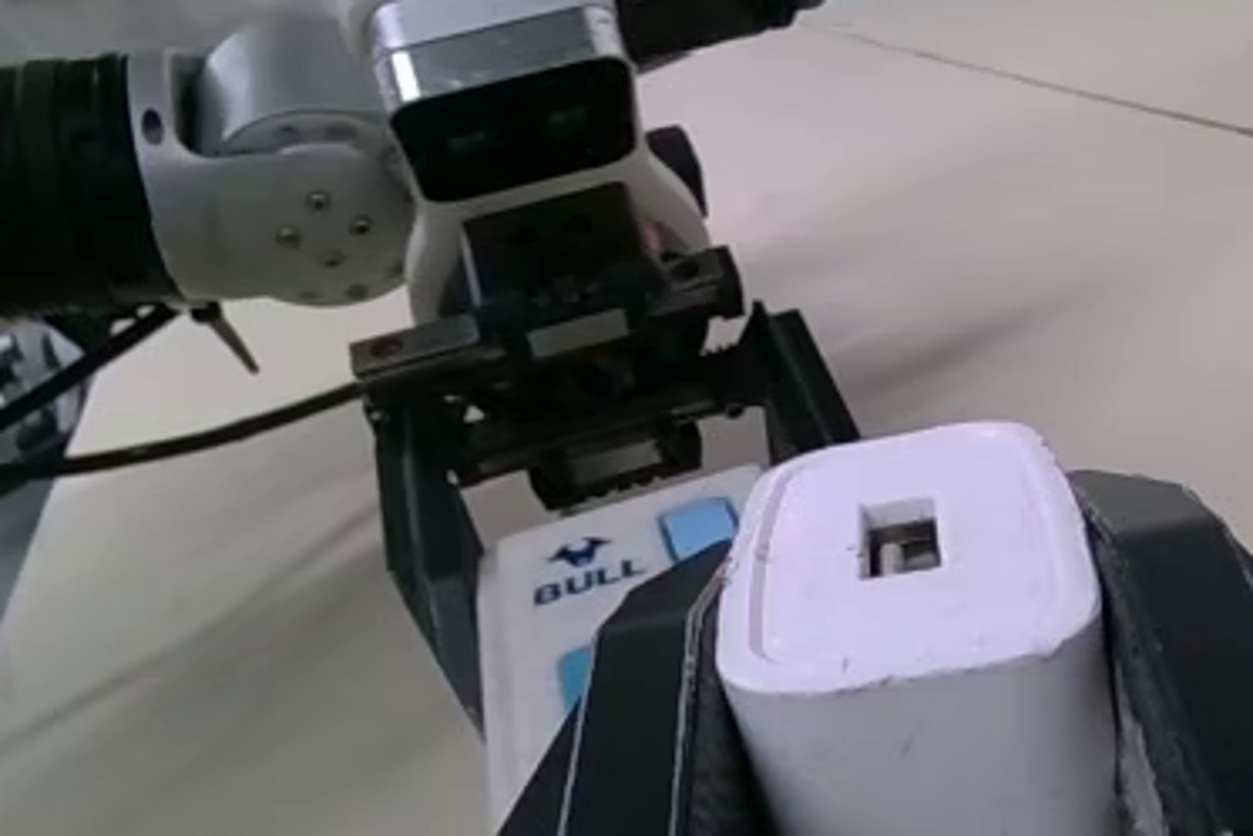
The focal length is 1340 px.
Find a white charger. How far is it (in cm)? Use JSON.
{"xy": [915, 669], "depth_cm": 7.2}
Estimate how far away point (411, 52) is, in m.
0.21
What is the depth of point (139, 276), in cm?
30.8
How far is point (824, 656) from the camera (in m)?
0.07
